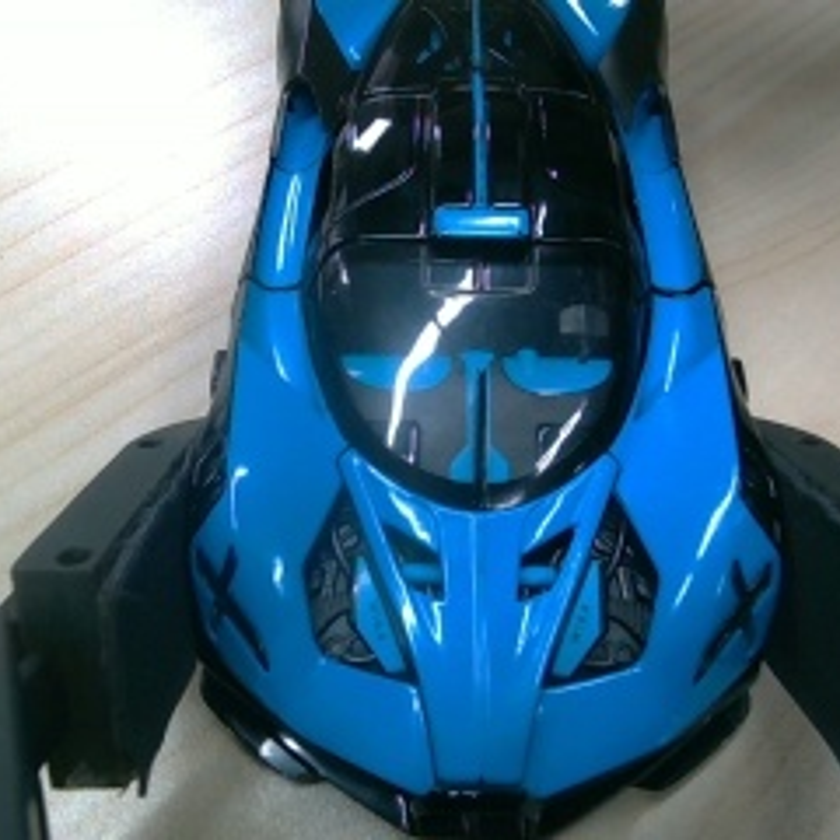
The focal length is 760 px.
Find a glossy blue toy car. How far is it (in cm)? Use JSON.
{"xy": [484, 561], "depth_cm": 7.5}
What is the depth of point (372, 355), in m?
0.083
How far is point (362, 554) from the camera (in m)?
0.077
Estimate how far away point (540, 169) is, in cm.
8.8
